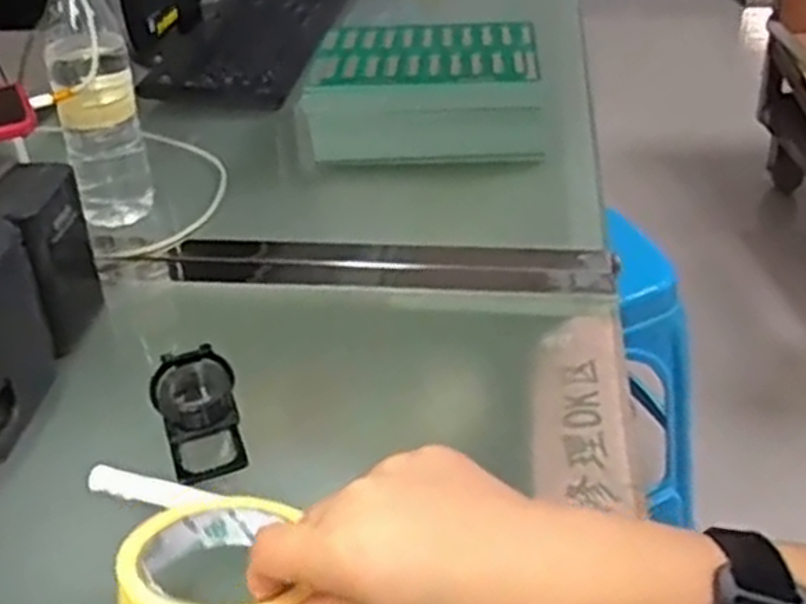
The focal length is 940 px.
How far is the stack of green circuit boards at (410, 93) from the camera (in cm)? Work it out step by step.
Opposite edges: (300, 97), (548, 93)
Real span ≈ 23.5 cm
Span in pixels = √((548 − 300)² + (97 − 93)²) = 248 px
Depth = focal length × real span ÷ span in pixels = 940 × 23.5 ÷ 248 = 89.1 cm
